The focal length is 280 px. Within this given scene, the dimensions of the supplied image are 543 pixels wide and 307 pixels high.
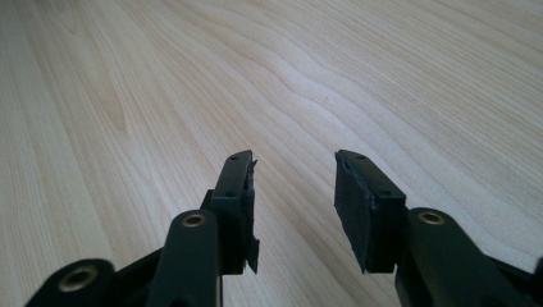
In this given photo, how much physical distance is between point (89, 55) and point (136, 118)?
99 millimetres

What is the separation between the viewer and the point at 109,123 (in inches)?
8.02

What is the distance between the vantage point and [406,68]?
174 millimetres

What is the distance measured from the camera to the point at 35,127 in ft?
0.720

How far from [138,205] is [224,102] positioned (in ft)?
0.279

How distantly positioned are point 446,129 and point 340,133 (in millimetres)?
57

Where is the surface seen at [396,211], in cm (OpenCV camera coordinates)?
(3.1, 1.5, 6.9)

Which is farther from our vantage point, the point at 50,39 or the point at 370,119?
the point at 50,39

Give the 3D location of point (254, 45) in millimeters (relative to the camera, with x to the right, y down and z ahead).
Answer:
(-13, -81, 209)

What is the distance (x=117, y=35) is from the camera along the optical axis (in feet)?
0.818

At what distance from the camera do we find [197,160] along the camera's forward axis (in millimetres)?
175

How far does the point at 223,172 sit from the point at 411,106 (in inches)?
5.04

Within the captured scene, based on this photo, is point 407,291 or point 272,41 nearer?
point 407,291

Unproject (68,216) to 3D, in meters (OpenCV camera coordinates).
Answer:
(-0.130, 0.041, 0.177)

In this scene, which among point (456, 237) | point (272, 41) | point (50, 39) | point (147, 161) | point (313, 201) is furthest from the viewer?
point (50, 39)

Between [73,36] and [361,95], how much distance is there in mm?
271

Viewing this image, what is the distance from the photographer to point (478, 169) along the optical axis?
0.141 metres

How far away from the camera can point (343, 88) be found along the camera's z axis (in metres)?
0.177

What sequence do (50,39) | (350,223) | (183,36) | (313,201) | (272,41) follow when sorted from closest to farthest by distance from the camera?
(350,223) → (313,201) → (272,41) → (183,36) → (50,39)

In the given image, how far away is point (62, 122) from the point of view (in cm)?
21.6

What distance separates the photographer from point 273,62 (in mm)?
197

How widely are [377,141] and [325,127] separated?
0.099 ft

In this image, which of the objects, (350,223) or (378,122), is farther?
(378,122)
